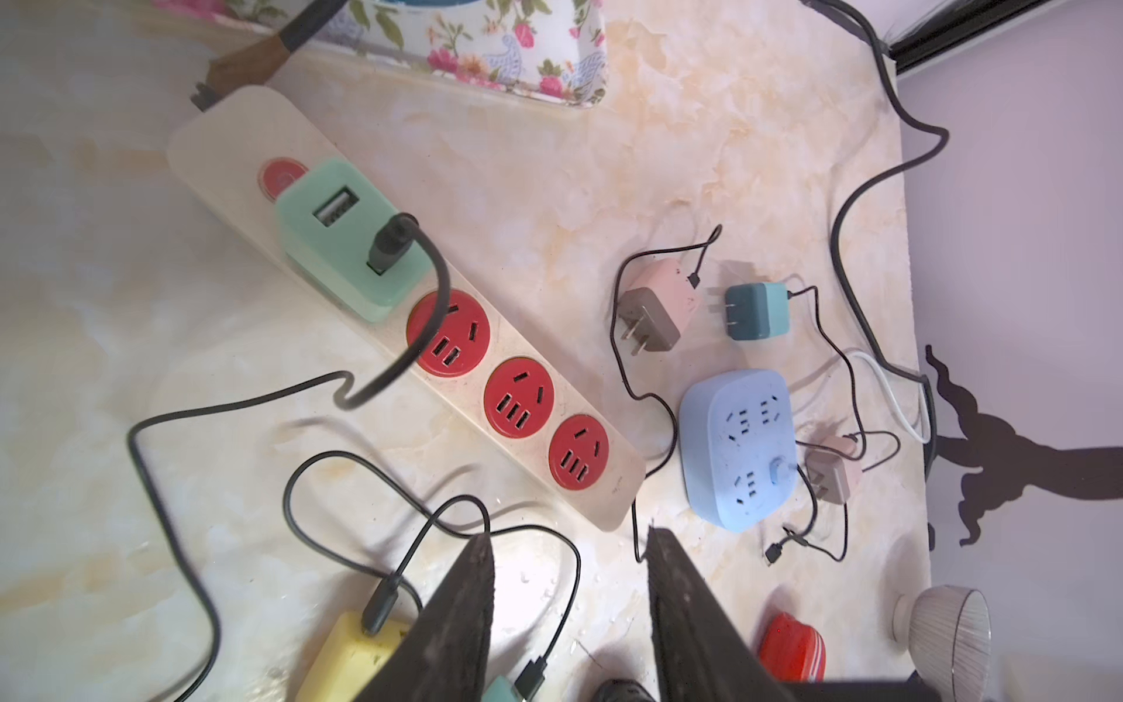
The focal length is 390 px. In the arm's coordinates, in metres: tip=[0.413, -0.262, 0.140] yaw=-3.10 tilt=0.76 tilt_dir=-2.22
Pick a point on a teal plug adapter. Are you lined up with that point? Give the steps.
Teal plug adapter: pixel (333, 210)
Going straight down, the gripper lands at: (440, 463)
Gap right in the image: about -0.051 m
Gap up in the image: about 0.087 m
Image right, in the arm's axes = (cos(yaw), sin(yaw)) = (cos(-3.10), sin(-3.10)) = (-0.999, -0.042)
Image up, in the arm's axes = (-sin(yaw), cos(yaw)) = (0.042, -0.999)
Move = gap right * image right + gap up * image up = -0.051 * (-0.999, -0.042) + 0.087 * (0.042, -0.999) = (0.055, -0.085) m
Goal = tip + move = (0.413, -0.262) + (0.055, -0.085) = (0.468, -0.347) m
Length of the move = sqrt(0.055^2 + (-0.085)^2) = 0.101 m
Lined up (within 0.02 m)? 0.101 >= 0.02, so no
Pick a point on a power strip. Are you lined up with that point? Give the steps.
Power strip: pixel (251, 144)
Going straight down, the gripper lands at: (440, 463)
Gap right in the image: about -0.079 m
Gap up in the image: about 0.121 m
Image right, in the arm's axes = (cos(yaw), sin(yaw)) = (cos(-3.10), sin(-3.10)) = (-0.999, -0.042)
Image up, in the arm's axes = (-sin(yaw), cos(yaw)) = (0.042, -0.999)
Move = gap right * image right + gap up * image up = -0.079 * (-0.999, -0.042) + 0.121 * (0.042, -0.999) = (0.084, -0.118) m
Goal = tip + move = (0.413, -0.262) + (0.084, -0.118) = (0.497, -0.380) m
Length of the move = sqrt(0.084^2 + (-0.118)^2) = 0.145 m
Lined up (within 0.02 m)? 0.145 >= 0.02, so no
